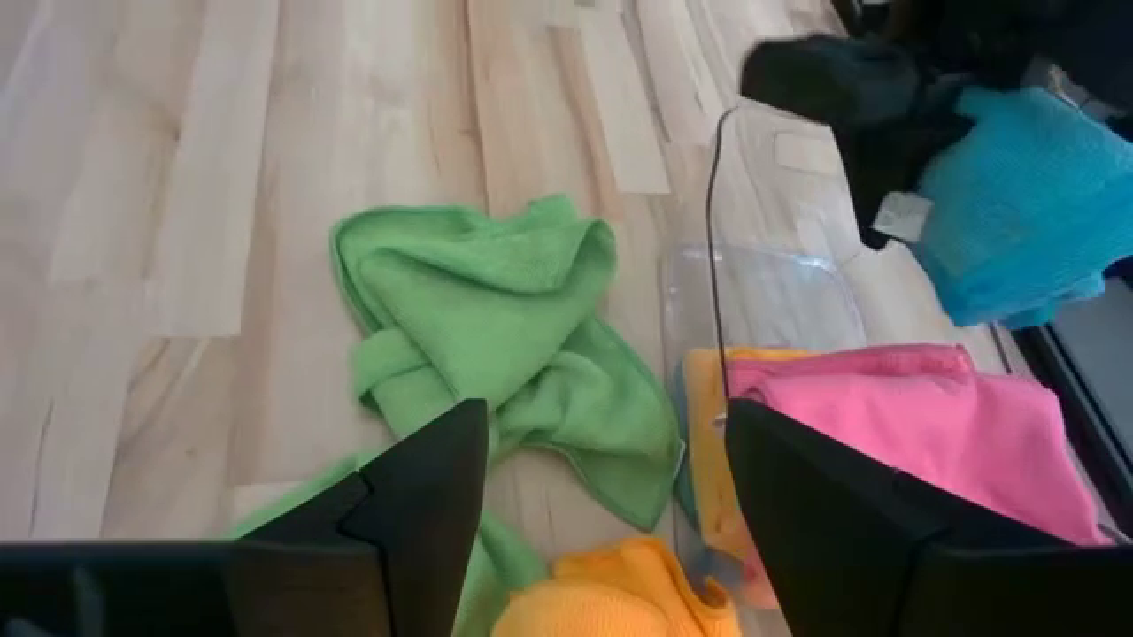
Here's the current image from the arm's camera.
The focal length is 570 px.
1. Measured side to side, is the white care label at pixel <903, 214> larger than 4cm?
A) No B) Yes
A
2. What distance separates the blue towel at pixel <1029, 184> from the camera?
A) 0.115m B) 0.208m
B
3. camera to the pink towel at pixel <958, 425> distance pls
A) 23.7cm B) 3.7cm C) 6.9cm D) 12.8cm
A
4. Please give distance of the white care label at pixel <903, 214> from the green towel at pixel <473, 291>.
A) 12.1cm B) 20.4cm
B
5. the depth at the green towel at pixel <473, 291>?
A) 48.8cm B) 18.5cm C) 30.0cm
C
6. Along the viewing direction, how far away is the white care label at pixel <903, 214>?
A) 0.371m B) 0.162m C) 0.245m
C
